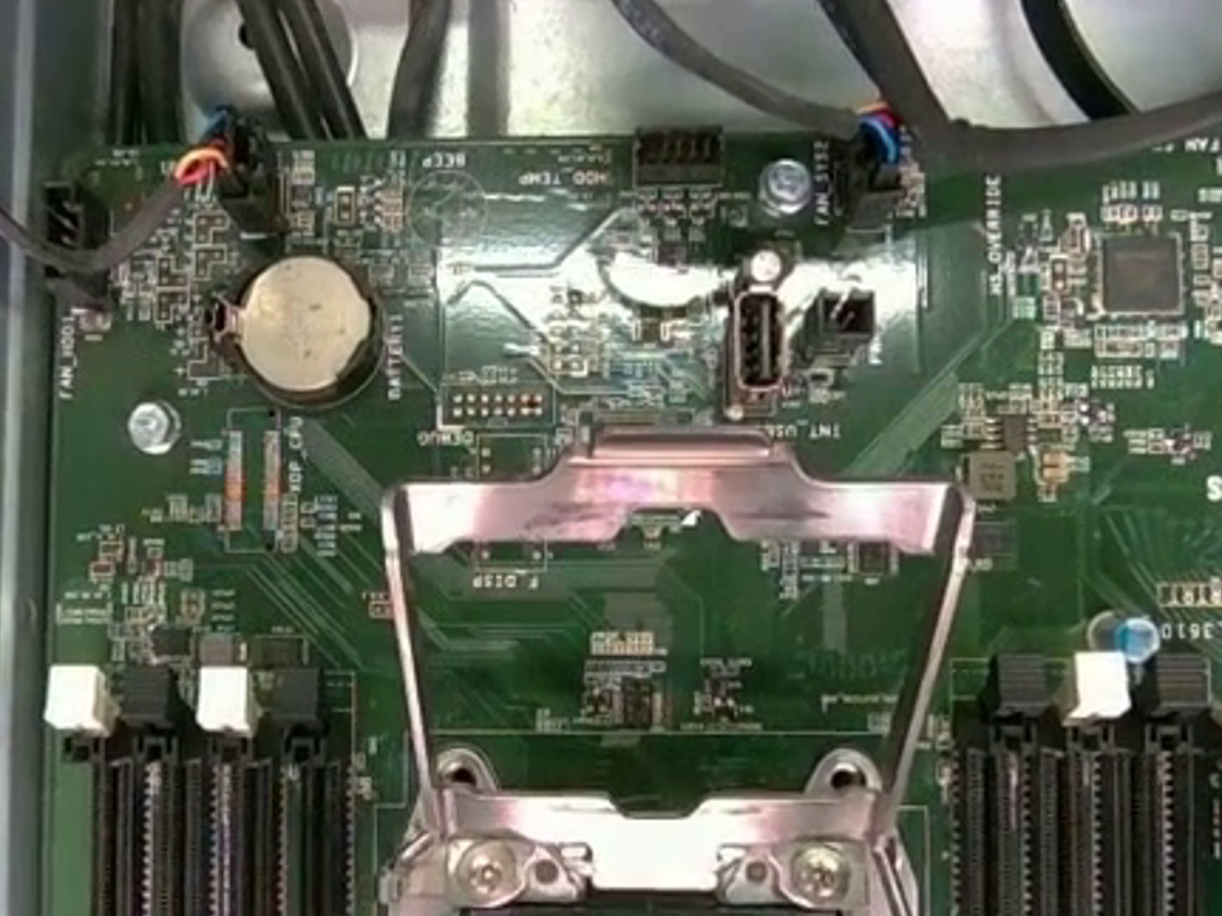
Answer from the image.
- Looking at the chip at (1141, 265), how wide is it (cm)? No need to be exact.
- 1 centimeter
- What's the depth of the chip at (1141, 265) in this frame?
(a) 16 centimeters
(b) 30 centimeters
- a
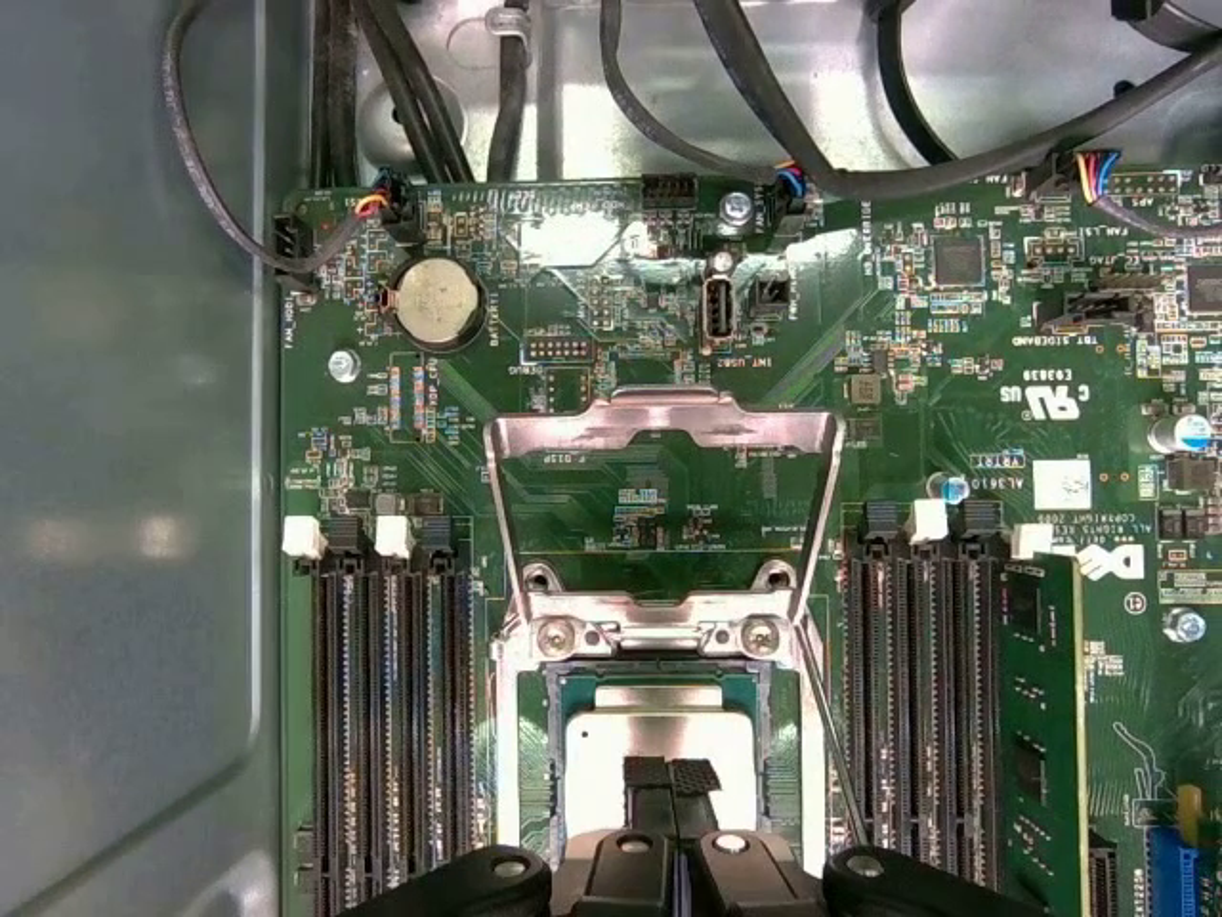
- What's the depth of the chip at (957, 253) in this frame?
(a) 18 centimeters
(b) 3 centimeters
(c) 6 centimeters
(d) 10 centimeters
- a
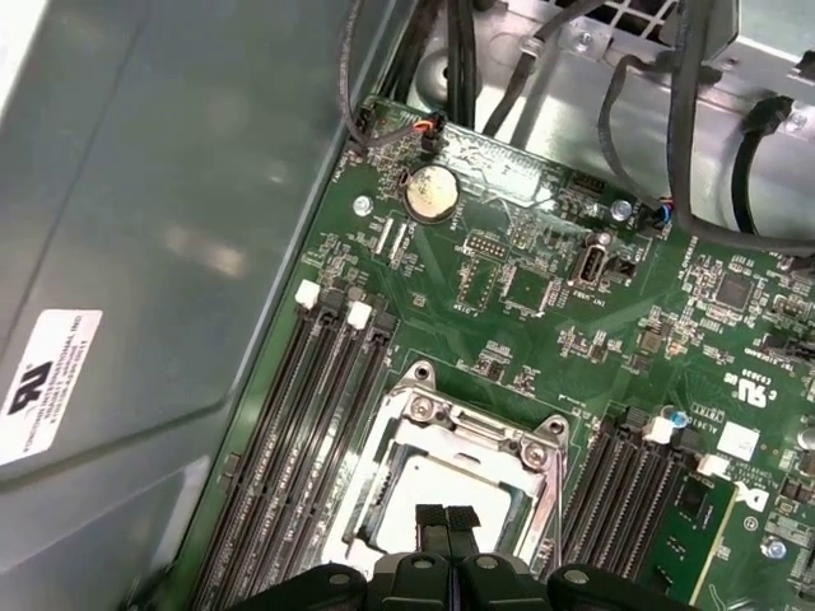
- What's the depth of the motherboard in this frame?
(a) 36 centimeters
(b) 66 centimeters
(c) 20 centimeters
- c
